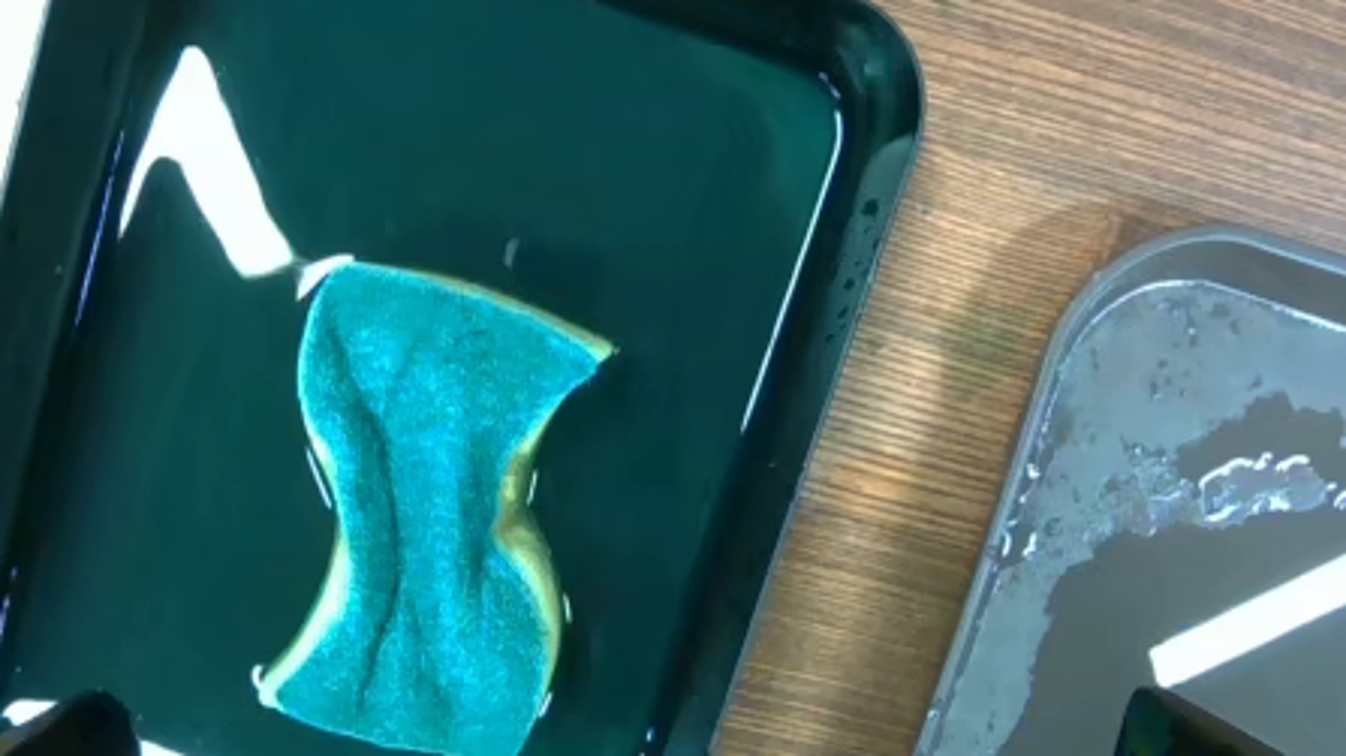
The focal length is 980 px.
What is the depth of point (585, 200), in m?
0.25
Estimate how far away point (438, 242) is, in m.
0.25
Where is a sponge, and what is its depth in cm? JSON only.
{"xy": [441, 368], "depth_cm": 22.6}
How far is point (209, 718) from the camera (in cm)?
26.2
